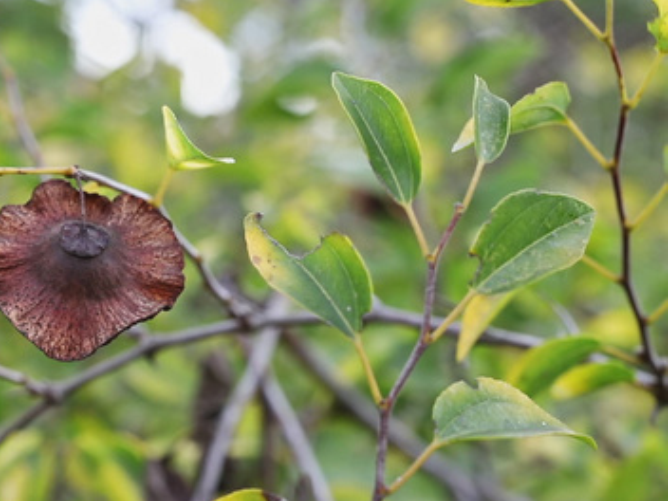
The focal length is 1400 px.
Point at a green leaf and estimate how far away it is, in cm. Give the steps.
Location: (494, 414)
Edge pixels: (433, 407), (593, 439)
Span in the image = √((593 - 433)² + (439 - 407)²) = 163 px
Physical span ≈ 2.1 cm
Distance from the camera = focal length · physical span / span in the image = 1400 · 2.1 / 163 = 18.0 cm
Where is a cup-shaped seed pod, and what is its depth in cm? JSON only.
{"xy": [78, 268], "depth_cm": 17.5}
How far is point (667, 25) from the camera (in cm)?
18.7
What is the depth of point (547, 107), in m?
0.200
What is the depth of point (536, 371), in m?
0.222
